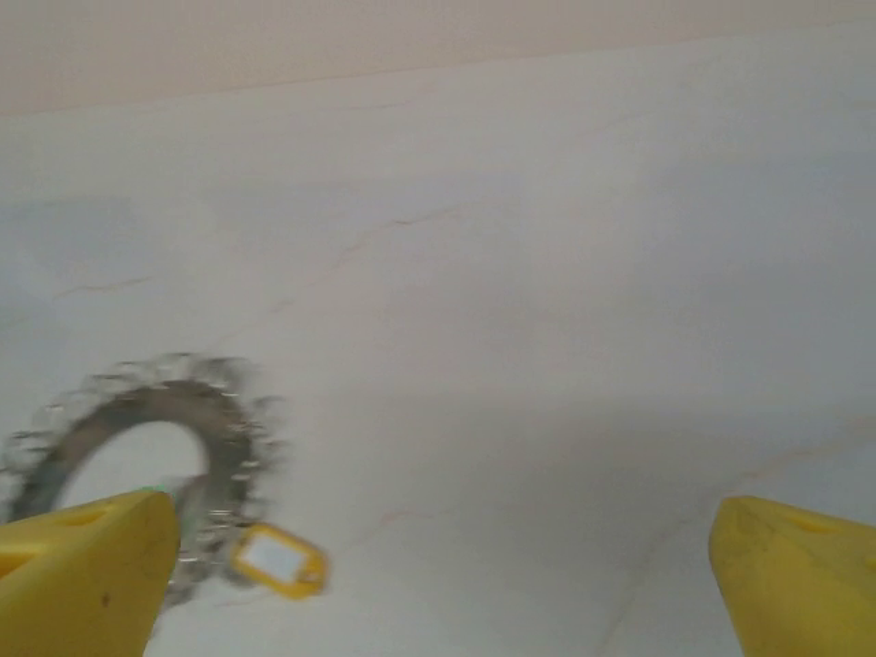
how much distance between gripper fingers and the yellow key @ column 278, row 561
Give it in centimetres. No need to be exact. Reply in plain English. The straight-line distance between the gripper tips and the yellow key @ column 278, row 561 is 18 cm.
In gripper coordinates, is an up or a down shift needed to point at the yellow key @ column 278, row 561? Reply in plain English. In the gripper's frame, the vertical direction toward the yellow key @ column 278, row 561 is down.
